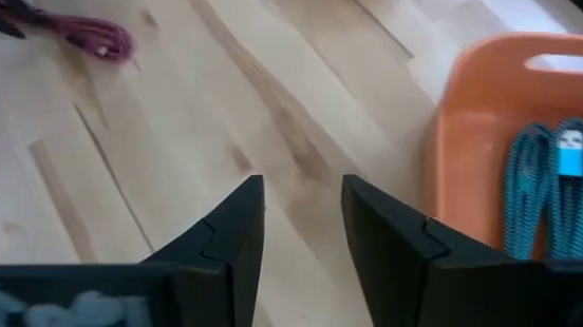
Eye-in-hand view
- For the next grasp on the orange bin at (491, 127), shift left or shift right?
= right
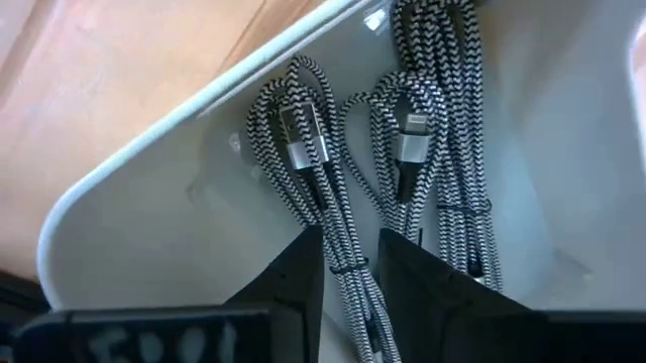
- For the next grasp on the silver plug at (300, 154), shift left or shift right?
= left
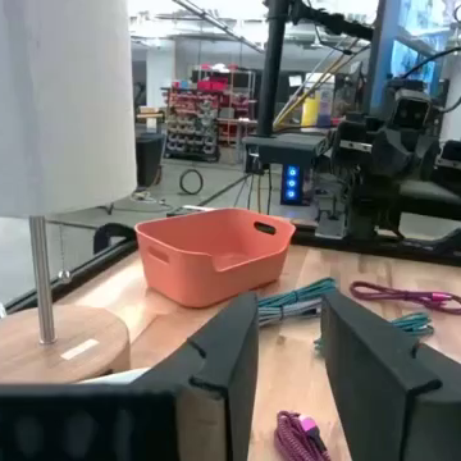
- For the next grasp on the lamp at (18, 153), shift left or shift right?
= left
